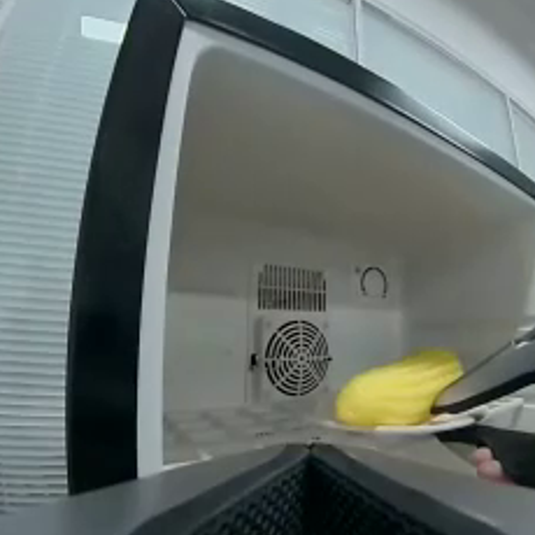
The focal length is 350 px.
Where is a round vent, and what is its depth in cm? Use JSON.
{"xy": [296, 357], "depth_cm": 35.5}
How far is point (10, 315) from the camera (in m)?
0.562
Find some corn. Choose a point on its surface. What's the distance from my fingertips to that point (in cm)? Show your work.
Where the fingertips would meet: at (332, 438), depth ≈ 11.0 cm
Corn: at (394, 394), depth ≈ 20.9 cm
Ahead = object depth - fingertip depth = 20.9 - 11.0 = 9.9 cm
Right of the fingertips ≈ 4.5 cm
Down from the fingertips ≈ 1.9 cm
Distance = sqrt(ahead^2 + right^2 + down^2) = sqrt(9.9^2 + 4.5^2 + 1.9^2) = 11.0 cm
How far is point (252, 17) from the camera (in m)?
0.135
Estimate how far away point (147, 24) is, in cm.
10.8
